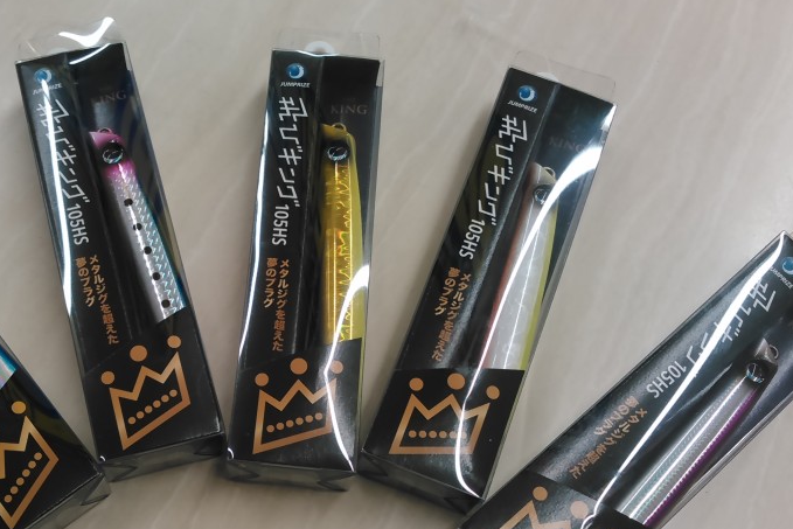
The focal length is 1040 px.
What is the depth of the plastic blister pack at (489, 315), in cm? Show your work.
Edges: (558, 81), (415, 495)
Physical span ≈ 16.4 cm
Span in pixels = √((558 − 415)² + (495 − 81)²) = 438 px
Distance = focal length × physical span / span in pixels = 1040 × 16.4 / 438 = 38.9 cm
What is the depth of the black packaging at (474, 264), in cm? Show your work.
Edges: (567, 84), (414, 495)
Physical span ≈ 16.4 cm
Span in pixels = √((567 − 414)² + (495 − 84)²) = 439 px
Distance = focal length × physical span / span in pixels = 1040 × 16.4 / 439 = 38.9 cm
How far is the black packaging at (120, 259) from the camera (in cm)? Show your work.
Edges: (77, 49), (166, 467)
Physical span ≈ 16.2 cm
Span in pixels = √((166 − 77)² + (467 − 49)²) = 427 px
Distance = focal length × physical span / span in pixels = 1040 × 16.2 / 427 = 39.5 cm
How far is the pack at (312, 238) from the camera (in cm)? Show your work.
Edges: (340, 51), (289, 485)
Physical span ≈ 16.5 cm
Span in pixels = √((340 − 289)² + (485 − 51)²) = 437 px
Distance = focal length × physical span / span in pixels = 1040 × 16.5 / 437 = 39.3 cm
